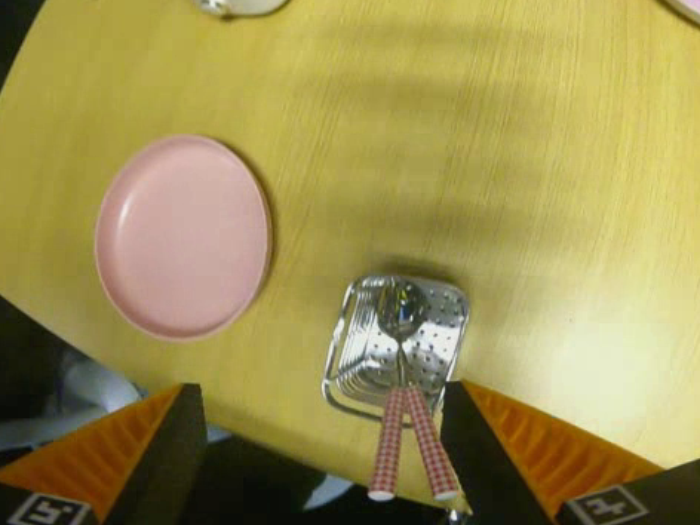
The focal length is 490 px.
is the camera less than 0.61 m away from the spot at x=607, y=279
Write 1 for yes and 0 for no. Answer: 1
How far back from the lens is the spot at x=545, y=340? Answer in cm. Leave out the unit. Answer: 34.5
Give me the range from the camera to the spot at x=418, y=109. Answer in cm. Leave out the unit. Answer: 39.0
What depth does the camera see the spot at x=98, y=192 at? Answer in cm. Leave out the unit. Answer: 48.8
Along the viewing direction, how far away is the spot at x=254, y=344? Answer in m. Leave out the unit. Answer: 0.418
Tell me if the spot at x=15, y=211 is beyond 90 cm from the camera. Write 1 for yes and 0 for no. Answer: 0
